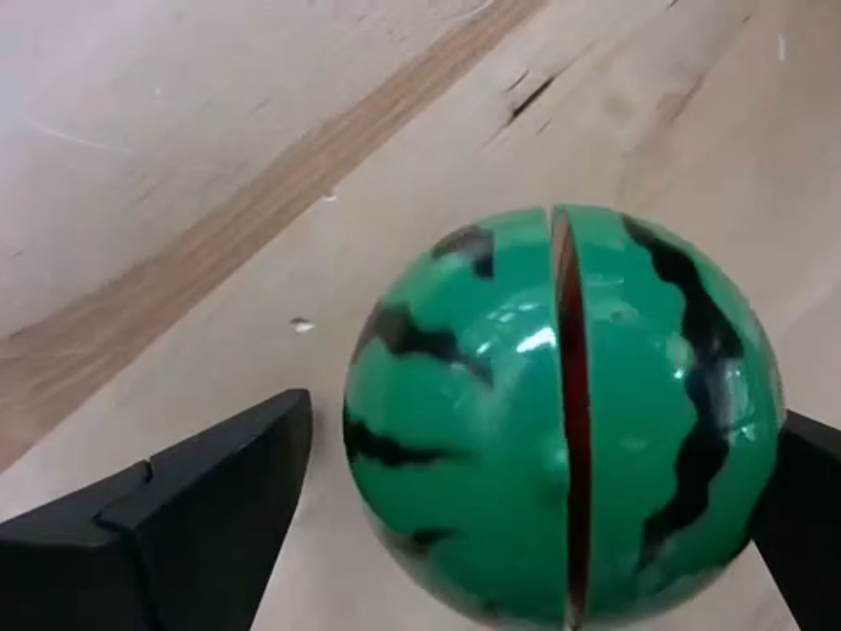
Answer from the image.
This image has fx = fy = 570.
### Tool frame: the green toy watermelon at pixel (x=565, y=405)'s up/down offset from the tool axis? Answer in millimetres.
22 up

